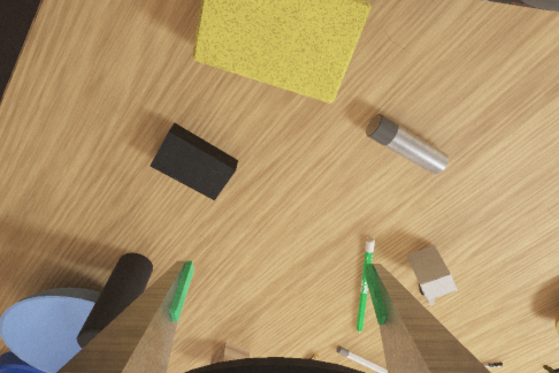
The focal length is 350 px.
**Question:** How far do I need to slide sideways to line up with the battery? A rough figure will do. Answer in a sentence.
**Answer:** The lateral move that lines the hand up with the battery is 9 cm to the right.

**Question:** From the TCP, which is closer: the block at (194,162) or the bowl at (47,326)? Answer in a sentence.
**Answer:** Among the block at (194,162) and the bowl at (47,326), the end effector's fingertips are closer to the block.

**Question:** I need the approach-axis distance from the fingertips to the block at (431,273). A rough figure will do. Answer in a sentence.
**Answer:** The gripper's remaining advance to be level with the block at (431,273) is 12 cm.

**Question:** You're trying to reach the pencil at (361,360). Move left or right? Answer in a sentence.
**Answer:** To grasp the pencil at (361,360), the jaws have to slide right.

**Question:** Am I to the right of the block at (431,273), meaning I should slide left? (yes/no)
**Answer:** No.

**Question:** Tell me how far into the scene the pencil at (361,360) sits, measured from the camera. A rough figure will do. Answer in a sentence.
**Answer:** The pencil at (361,360) has a depth from the camera of 42 cm.

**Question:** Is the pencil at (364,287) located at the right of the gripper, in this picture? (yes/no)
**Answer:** Yes.

